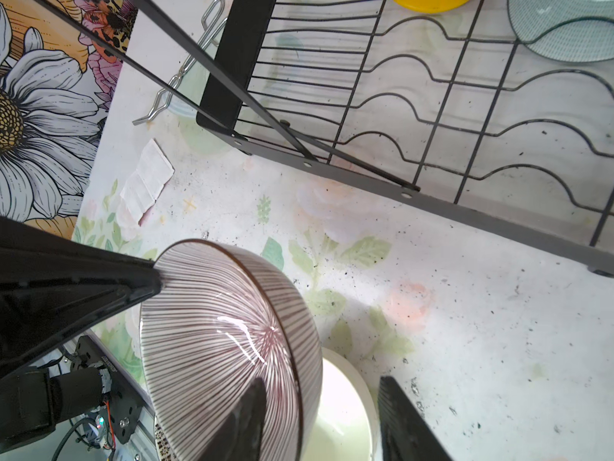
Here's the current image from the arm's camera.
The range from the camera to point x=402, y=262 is 24.2 centimeters.
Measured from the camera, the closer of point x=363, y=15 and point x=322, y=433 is point x=322, y=433.
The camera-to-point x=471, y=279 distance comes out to 21.2 centimeters.
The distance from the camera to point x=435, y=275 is 22.7 centimeters.
